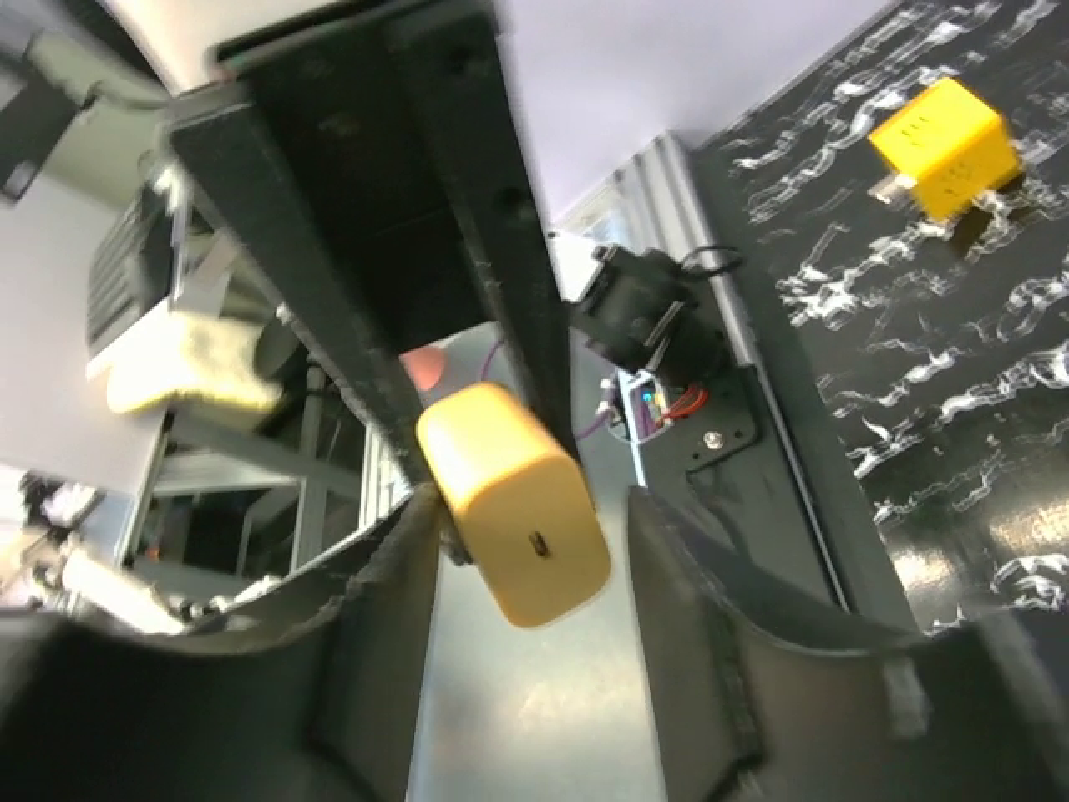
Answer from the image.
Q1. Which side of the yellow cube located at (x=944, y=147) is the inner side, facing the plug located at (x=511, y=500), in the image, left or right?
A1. Left

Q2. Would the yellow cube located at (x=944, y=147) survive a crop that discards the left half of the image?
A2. Yes

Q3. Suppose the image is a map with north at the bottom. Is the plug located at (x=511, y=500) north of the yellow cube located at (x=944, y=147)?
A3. Yes

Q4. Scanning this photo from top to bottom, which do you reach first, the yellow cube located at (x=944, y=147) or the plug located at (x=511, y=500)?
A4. The yellow cube

